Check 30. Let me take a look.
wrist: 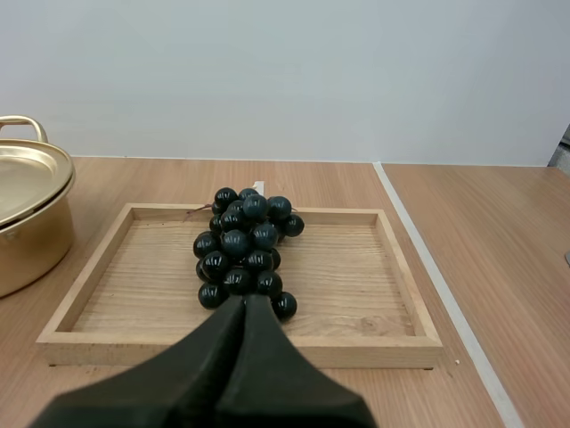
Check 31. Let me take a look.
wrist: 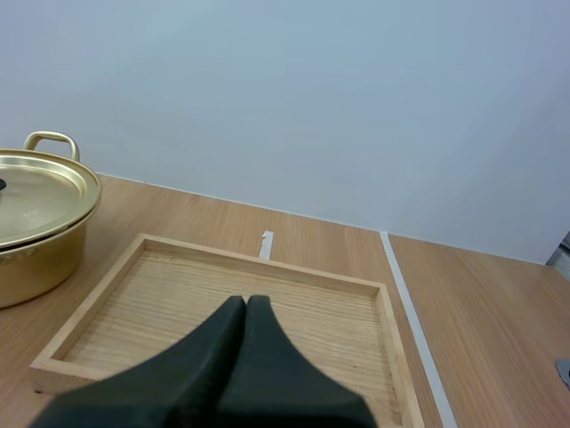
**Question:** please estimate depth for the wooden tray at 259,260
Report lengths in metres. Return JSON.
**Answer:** {"value_m": 0.356}

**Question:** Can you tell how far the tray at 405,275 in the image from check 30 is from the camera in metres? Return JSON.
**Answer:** {"value_m": 0.281}

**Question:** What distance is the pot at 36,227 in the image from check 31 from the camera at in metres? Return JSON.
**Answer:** {"value_m": 0.257}

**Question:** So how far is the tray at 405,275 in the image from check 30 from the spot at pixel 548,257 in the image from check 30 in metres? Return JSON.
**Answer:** {"value_m": 0.176}

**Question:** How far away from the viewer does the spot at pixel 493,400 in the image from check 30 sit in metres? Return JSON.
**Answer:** {"value_m": 0.222}

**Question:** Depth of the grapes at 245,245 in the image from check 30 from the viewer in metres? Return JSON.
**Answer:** {"value_m": 0.256}

